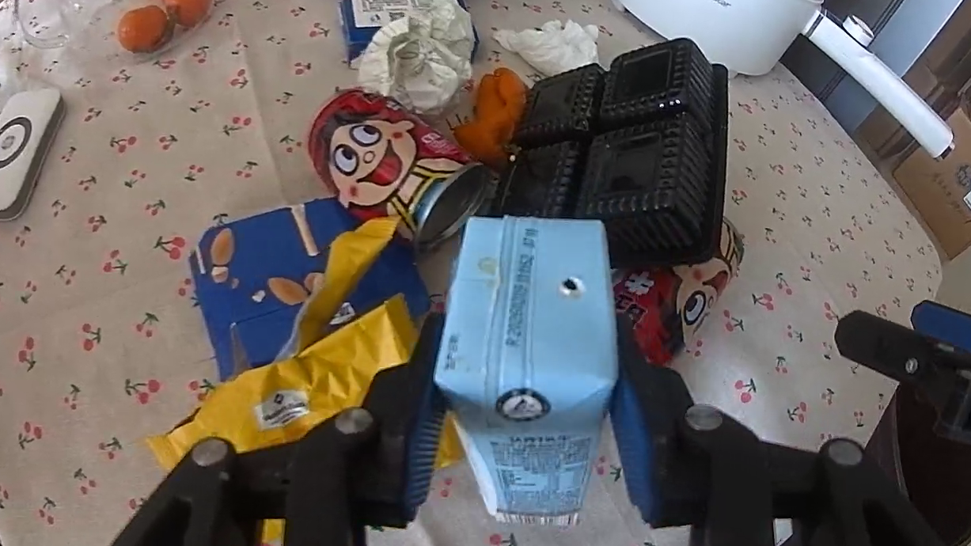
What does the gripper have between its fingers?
A light blue drink carton

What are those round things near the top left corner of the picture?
They are orange fruits that look like mandarins or oranges.

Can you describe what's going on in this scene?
A robot gripper is working over a table covered with a cherry-patterned cloth. The table is cluttered with what looks like rubbish, including crumpled tissues, a yellow wrapper, cans with cartoon faces and a black plastic tray. There are also some orange fruits and a white device around the edges.

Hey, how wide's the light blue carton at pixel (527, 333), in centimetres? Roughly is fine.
In reality, the light blue carton at pixel (527, 333) is 4 cm wide.

